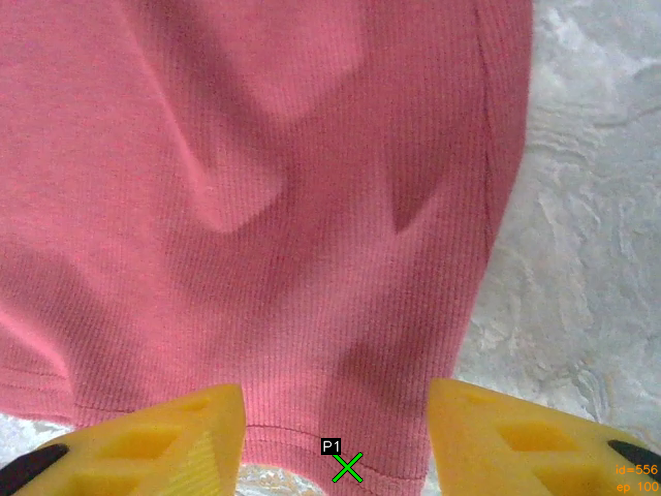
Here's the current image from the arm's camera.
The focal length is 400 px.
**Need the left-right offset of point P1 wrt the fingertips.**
right by 4 millimetres

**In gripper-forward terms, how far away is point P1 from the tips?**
approx. 13 millimetres

